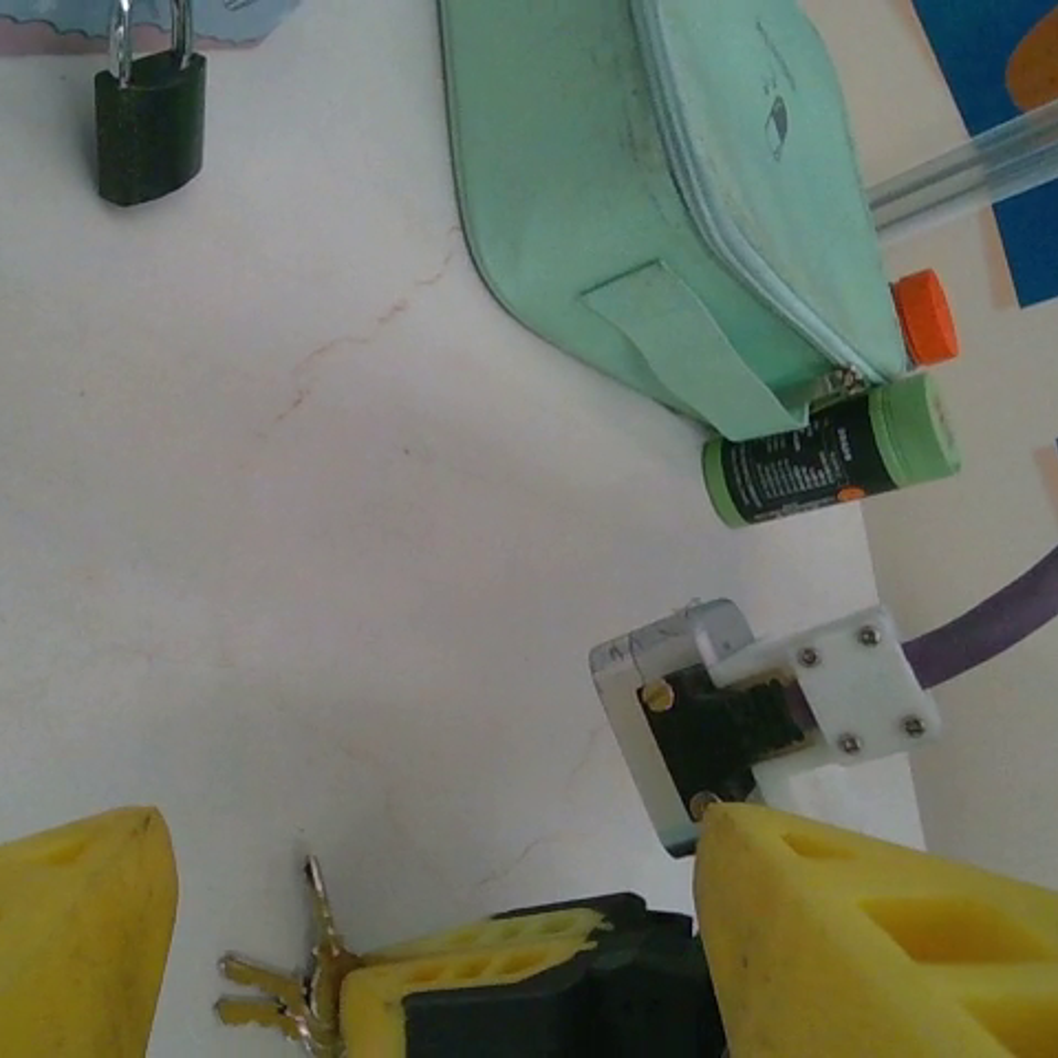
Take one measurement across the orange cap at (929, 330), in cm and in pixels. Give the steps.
True size ≈ 5.0 cm
Opposite edges: (913, 273), (938, 362)
Size in the image = sqrt((938 - 913)^2 + (362 - 273)^2) = 92 px
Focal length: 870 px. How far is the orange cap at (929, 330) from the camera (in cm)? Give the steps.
Distance = focal length * true size / size in the image = 870 * 5.0 / 92 = 47.3 cm
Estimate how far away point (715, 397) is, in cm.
37.7
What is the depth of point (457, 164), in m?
0.33
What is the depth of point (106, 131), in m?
0.20
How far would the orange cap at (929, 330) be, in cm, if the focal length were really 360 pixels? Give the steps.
Distance = focal length * true size / size in the image = 360 * 5.0 / 92 = 19.6 cm
